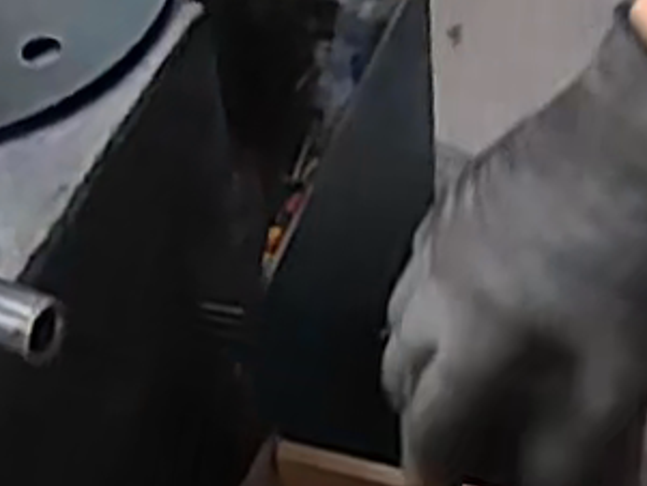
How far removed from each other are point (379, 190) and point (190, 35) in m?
0.249

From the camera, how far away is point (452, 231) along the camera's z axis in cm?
48.4

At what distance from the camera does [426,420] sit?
0.480 meters

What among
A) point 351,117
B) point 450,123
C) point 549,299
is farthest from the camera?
point 450,123

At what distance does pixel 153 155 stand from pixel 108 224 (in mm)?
48

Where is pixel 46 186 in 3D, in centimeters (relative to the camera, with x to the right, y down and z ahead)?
(-9.7, -2.0, 52.2)

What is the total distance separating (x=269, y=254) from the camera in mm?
753

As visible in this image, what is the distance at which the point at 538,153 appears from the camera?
47.0 centimetres

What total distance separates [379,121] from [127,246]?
0.645ft

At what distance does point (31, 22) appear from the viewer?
22.64 inches

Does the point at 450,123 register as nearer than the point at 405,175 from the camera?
No

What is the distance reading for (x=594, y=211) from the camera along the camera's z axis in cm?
44.5

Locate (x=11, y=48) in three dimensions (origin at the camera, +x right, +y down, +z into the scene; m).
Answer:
(-0.119, -0.074, 0.567)

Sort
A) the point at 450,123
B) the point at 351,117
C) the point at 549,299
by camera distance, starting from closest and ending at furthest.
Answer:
the point at 549,299
the point at 351,117
the point at 450,123

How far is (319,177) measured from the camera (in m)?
0.806

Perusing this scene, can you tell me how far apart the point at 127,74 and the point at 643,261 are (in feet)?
0.686

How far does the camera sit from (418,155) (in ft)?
2.774

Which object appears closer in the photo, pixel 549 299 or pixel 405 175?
pixel 549 299

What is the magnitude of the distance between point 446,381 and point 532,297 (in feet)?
0.137

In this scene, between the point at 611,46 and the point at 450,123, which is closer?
the point at 611,46

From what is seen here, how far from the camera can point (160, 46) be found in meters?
0.567

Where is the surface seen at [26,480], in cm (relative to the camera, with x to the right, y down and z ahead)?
(-14.4, 11.5, 73.4)
